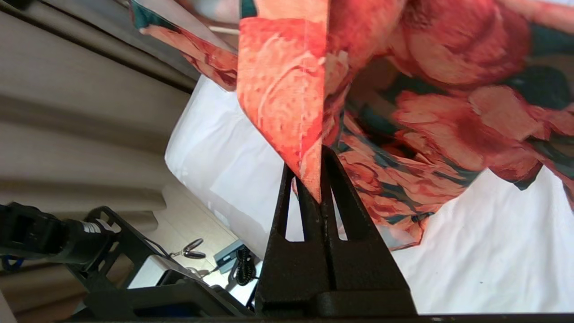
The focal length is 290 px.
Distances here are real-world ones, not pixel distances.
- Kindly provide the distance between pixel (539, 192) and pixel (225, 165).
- approximately 71.1cm
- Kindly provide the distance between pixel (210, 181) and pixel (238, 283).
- approximately 53.9cm
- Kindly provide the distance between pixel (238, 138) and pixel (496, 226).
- approximately 63.1cm
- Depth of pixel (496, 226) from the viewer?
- approximately 54.5cm
